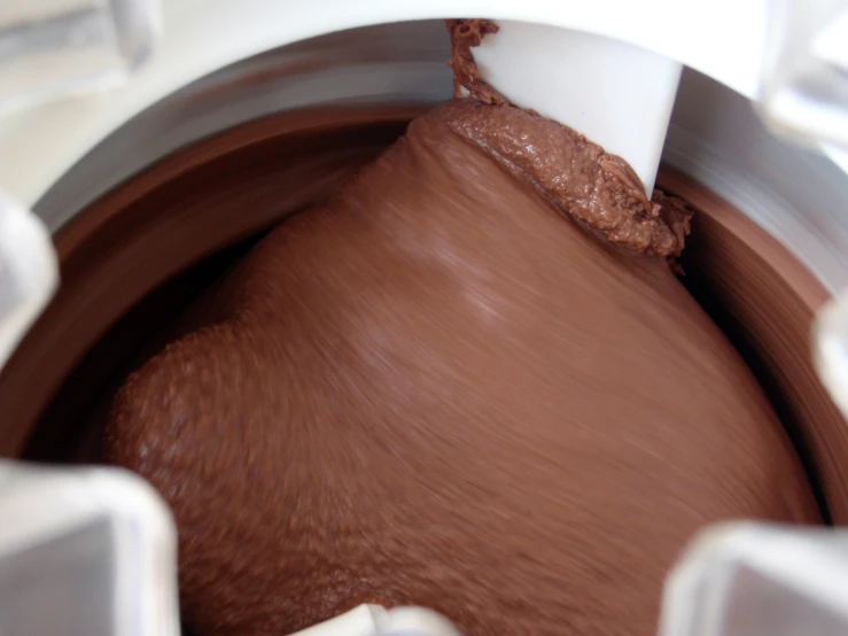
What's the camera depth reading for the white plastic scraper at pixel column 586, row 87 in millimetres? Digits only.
330
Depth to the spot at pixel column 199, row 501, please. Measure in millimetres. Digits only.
321
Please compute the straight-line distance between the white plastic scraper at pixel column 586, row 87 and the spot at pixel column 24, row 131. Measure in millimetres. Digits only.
146
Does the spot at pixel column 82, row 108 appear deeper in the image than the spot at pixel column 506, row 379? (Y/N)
N
